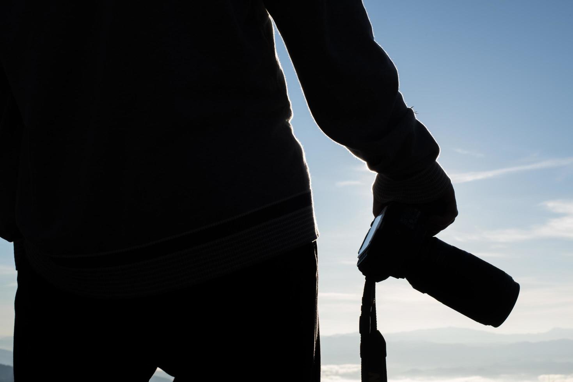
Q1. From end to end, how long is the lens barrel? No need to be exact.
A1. I'd put the lens barrel at 14 cm.

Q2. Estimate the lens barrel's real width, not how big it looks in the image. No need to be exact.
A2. Looks like 7 cm.

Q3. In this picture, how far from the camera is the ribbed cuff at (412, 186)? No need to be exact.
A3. 94 cm or so.

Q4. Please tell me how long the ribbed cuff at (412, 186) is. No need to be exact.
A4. My estimate is 10 cm.

